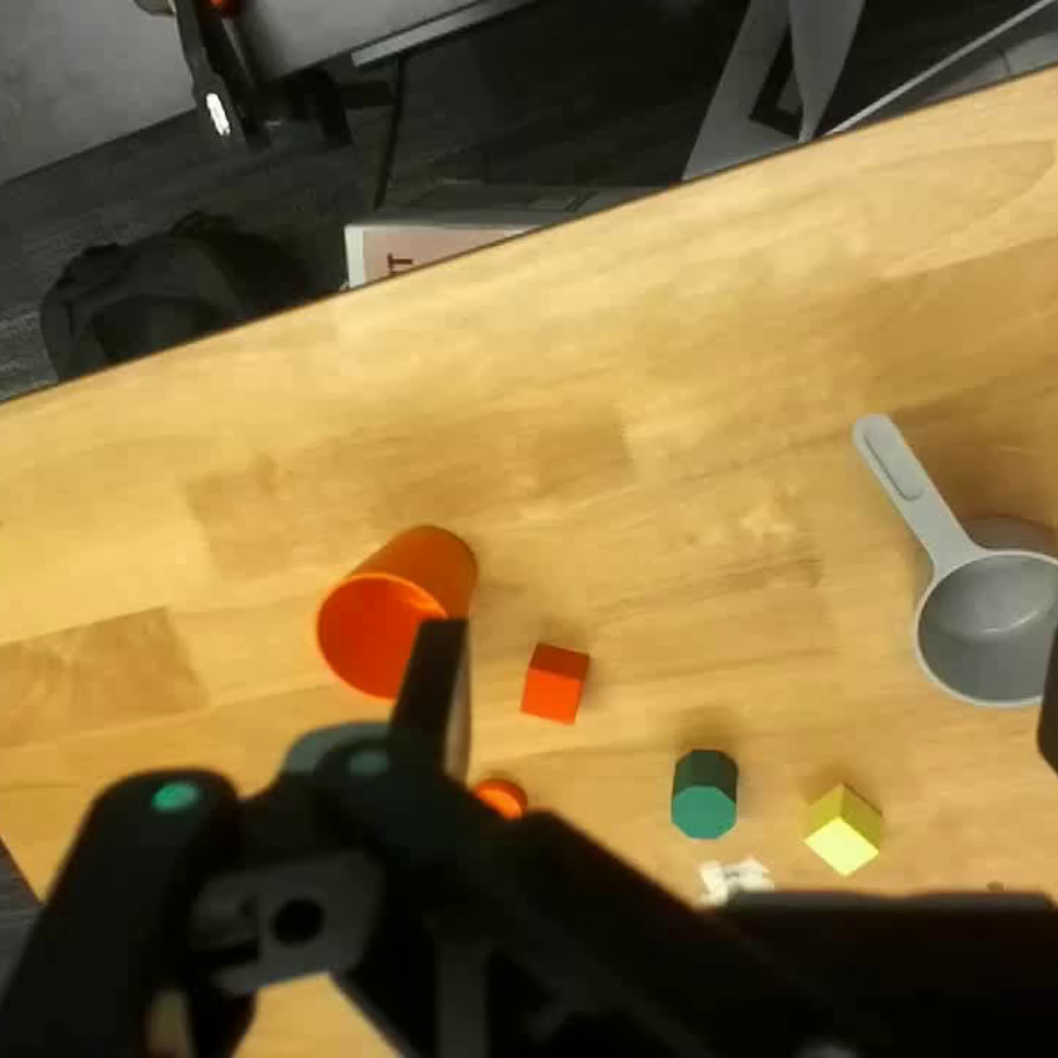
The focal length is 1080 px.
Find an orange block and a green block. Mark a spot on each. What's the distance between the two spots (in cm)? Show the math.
Orange block: at (560, 666), depth ≈ 62.6 cm
Green block: at (704, 791), depth ≈ 61.6 cm
Gap across the image ≈ 10.8 cm
Depth gap = 62.6 − 61.6 = 1.0 cm
Total distance = √(gap across the image² + depth gap²) = √(10.8² + 1.0²) = 10.8 cm
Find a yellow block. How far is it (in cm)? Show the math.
Location: (841, 817)
Opposite edges: (819, 854), (869, 804)
Apparent span = √((869 − 819)² + (854 − 804)²) = 71 px
True span ≈ 4.2 cm
Depth = focal length × true span ÷ apparent span = 1080 × 4.2 ÷ 71 = 63.9 cm
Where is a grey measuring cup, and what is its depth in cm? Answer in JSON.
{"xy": [998, 592], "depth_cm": 57.0}
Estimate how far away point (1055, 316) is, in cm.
51.2
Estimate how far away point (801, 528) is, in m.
0.580
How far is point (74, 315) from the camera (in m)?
1.242
